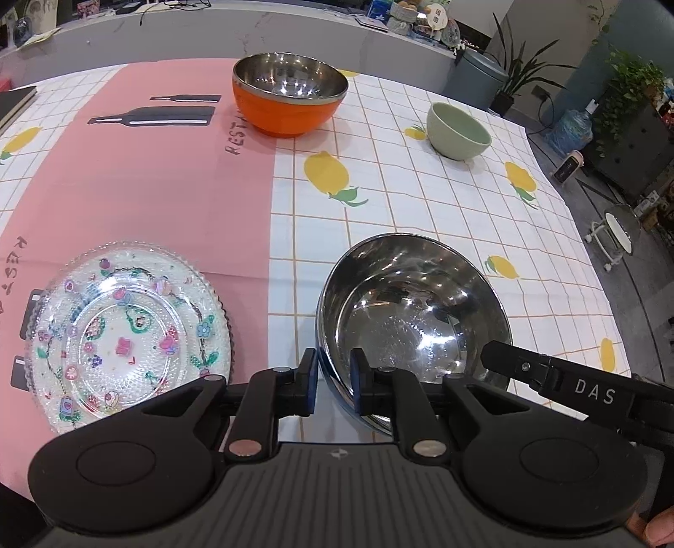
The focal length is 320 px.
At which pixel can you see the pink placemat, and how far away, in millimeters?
(148, 190), 256 millimeters

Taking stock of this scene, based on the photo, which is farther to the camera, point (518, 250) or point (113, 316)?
point (518, 250)

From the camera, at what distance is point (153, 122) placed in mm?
304

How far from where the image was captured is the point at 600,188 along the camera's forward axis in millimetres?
2038

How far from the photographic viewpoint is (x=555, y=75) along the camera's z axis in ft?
4.88

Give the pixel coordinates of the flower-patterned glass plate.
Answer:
[127, 333]

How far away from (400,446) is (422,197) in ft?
1.09

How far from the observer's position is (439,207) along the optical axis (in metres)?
0.35

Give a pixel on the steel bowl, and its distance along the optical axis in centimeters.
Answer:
(413,312), 21.4 centimeters

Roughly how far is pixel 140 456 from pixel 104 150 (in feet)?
1.20

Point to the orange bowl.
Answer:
[289, 95]

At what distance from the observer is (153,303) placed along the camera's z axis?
0.19 m

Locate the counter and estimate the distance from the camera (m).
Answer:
[421,198], 0.351 m

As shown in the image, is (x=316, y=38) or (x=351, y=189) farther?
(x=316, y=38)

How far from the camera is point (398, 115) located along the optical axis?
451mm

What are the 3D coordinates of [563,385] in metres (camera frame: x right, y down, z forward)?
(0.111, 0.051, 0.119)

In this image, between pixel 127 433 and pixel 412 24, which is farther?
pixel 412 24

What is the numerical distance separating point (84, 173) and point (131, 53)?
4.719 feet

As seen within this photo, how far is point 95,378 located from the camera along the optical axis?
15.3 centimetres

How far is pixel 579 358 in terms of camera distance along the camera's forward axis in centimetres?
30.2

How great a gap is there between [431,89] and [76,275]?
1.80 meters

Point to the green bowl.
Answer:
(458,132)

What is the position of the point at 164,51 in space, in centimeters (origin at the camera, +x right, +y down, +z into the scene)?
(-83.2, -110.6, 103.4)
